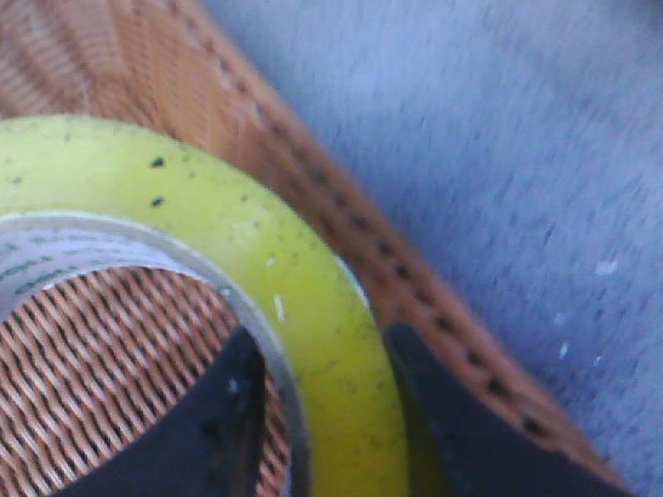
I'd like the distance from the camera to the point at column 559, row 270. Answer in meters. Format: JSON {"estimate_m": 0.237}
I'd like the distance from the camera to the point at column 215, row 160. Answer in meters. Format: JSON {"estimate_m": 0.091}
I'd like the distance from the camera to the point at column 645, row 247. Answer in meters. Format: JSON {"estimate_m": 0.235}
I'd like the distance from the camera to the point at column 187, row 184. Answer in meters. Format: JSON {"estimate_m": 0.088}
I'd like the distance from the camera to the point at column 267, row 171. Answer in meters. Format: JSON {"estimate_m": 0.209}
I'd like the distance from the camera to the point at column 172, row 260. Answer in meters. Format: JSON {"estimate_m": 0.090}
